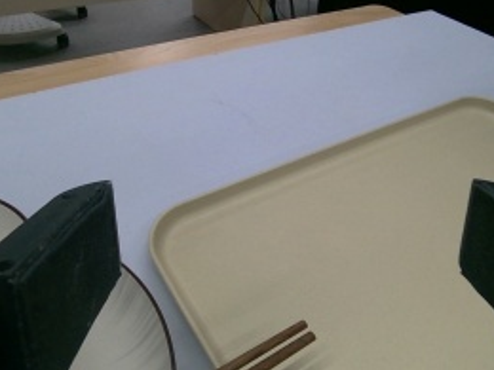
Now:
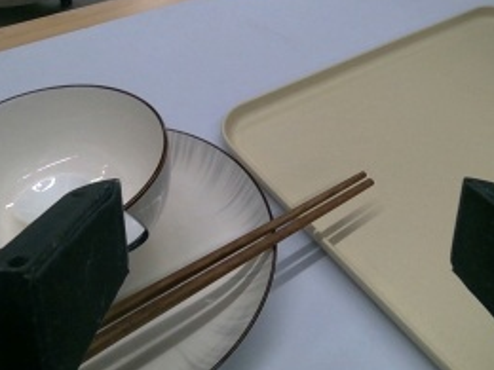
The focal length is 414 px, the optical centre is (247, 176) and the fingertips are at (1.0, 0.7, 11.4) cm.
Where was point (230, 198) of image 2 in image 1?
[136, 341]
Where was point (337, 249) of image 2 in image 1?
out of view
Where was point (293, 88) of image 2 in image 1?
[245, 185]
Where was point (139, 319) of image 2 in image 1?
out of view
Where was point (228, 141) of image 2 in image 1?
[154, 254]
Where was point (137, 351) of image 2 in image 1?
out of view
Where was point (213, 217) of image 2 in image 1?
[109, 366]
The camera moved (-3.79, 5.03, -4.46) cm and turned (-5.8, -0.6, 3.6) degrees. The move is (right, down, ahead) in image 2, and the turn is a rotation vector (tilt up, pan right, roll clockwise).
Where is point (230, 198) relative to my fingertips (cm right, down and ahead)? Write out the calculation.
In image 1: (136, 341)
Lens distortion: small
With the camera's turn undone = (136, 341) rotated by (5.8, 0.6, -3.6) degrees = (153, 300)
Parallax in y = 300 − 198 = 102 px
Pixels from centre = 300 − 176 = 124 px
Depth = (focal length × move down − pixels from centre × move ahead) / parallax = (414 × 5.03 − 124 × (-4.46)) / 102 = (2082.42 − (-553.04)) / 102 = 2635.46 / 102 = 25.8 cm
Right of the camera = (x − centre x) × depth / focal length = (230 − 247) × 25.8 / 414 = -1.1 cm
Down from the camera = (y − centre y) × depth / focal length = (198 − 176) × 25.8 / 414 = 1.4 cm
Offset = (right, down, depth) − fingertips = (-1.1, 1.4, 25.8) − (1.0, 0.7, 11.4) = (-2.1, 0.7, 14.4) cm
Between the fingers? no
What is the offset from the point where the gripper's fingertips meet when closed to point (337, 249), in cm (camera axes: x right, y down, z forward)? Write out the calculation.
In image 1: out of view, so can't triangulate
Depth ≈ 23.5 cm
Right of the camera = (x − centre x) × depth / focal length = (337 − 247) × 23.5 / 414 = 5.1 cm
Down from the camera = (y − centre y) × depth / focal length = (249 − 176) × 23.5 / 414 = 4.1 cm
Offset = (right, down, depth) − fingertips = (5.1, 4.1, 23.5) − (1.0, 0.7, 11.4) = (4.1, 3.4, 12.1) cm
Between the fingers? no
